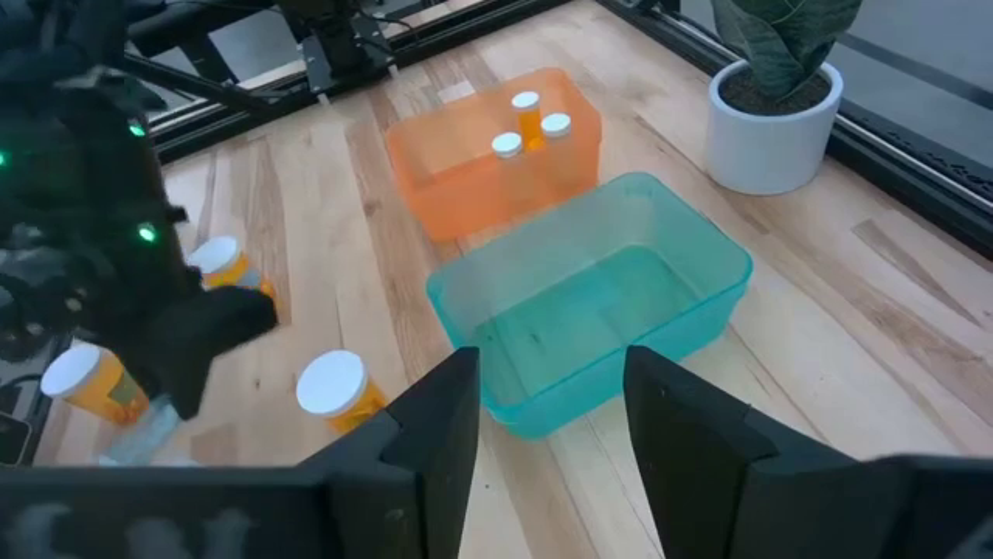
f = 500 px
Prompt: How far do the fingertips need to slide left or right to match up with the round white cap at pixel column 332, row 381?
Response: Left by 11.7 cm

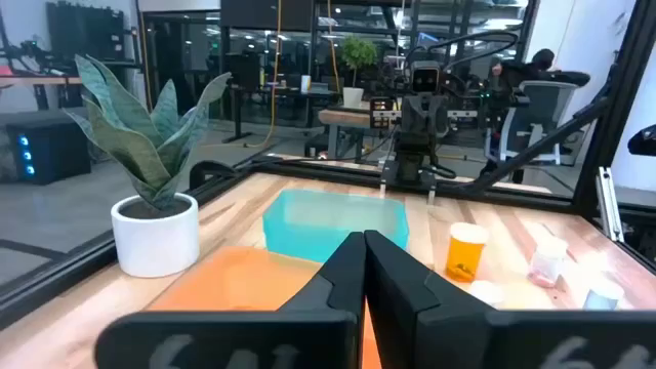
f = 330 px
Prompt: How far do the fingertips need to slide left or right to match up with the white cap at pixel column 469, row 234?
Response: Right by 16.4 cm

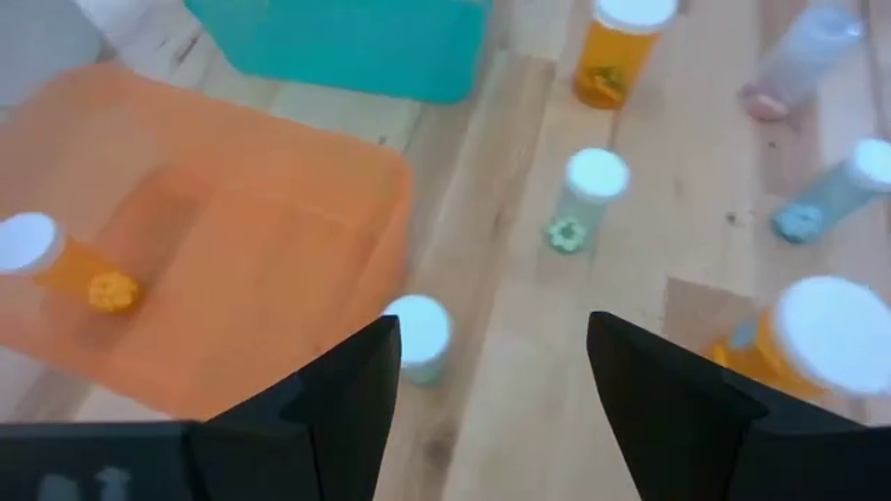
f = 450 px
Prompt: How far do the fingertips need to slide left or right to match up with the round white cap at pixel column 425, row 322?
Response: Left by 1.9 cm

